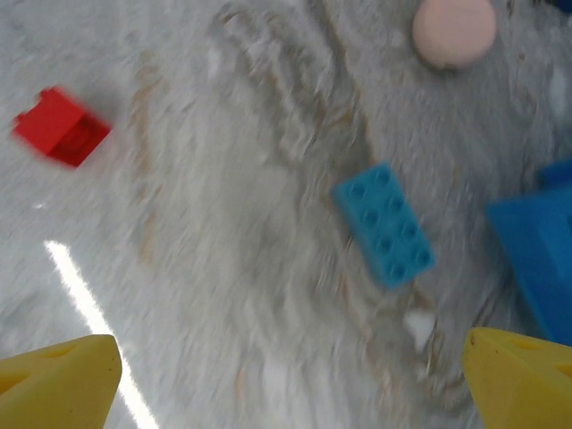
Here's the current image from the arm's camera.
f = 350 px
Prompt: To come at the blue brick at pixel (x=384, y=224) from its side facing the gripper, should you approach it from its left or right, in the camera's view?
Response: left

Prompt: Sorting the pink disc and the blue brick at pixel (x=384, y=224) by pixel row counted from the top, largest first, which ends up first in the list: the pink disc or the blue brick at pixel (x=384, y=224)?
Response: the blue brick

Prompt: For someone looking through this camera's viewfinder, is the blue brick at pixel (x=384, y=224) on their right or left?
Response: right

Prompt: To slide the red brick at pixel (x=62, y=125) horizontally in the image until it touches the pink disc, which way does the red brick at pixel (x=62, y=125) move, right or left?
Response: right

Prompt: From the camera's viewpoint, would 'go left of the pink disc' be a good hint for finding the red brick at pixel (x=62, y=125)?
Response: yes

